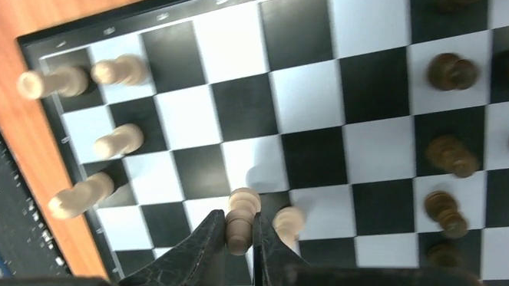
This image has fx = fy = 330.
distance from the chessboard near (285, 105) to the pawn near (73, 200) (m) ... 0.123
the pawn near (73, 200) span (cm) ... 3.8
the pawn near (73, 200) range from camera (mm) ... 175
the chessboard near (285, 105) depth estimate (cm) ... 16.6
